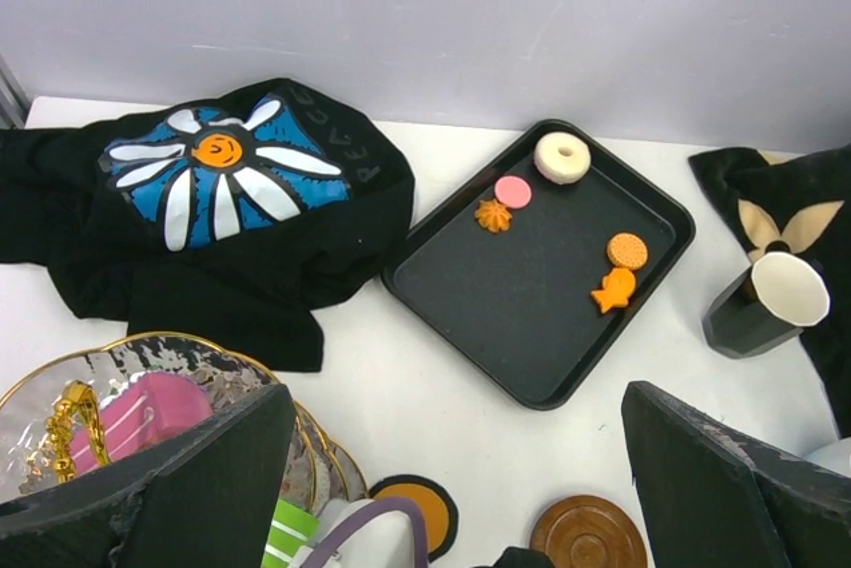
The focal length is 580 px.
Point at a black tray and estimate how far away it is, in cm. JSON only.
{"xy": [531, 321], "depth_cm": 62.2}
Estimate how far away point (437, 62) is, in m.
0.64
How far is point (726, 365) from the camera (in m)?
0.64
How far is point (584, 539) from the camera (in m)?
0.53
